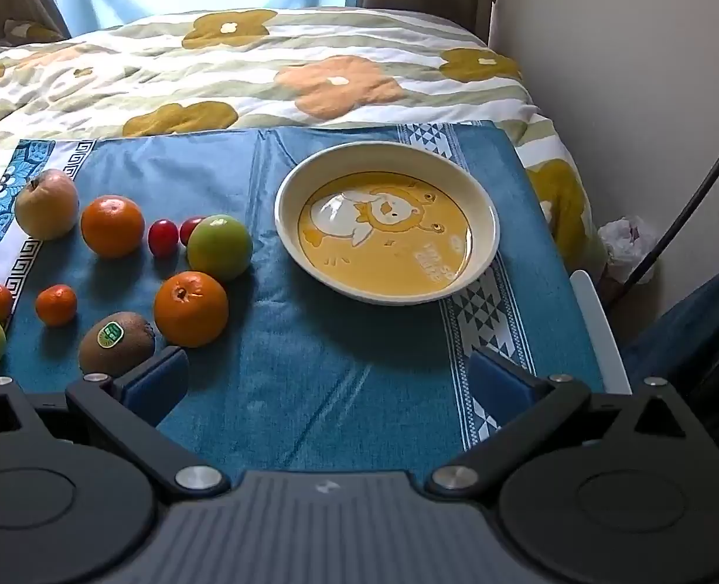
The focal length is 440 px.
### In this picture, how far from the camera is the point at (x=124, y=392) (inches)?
approximately 3.6 inches

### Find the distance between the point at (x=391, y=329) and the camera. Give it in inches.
approximately 13.9 inches

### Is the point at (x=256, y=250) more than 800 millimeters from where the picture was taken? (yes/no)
no

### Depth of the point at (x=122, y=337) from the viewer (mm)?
approximately 284 millimeters

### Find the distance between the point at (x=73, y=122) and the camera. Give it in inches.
approximately 32.5 inches

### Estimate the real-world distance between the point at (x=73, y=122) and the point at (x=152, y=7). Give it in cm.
approximately 86.7 centimeters

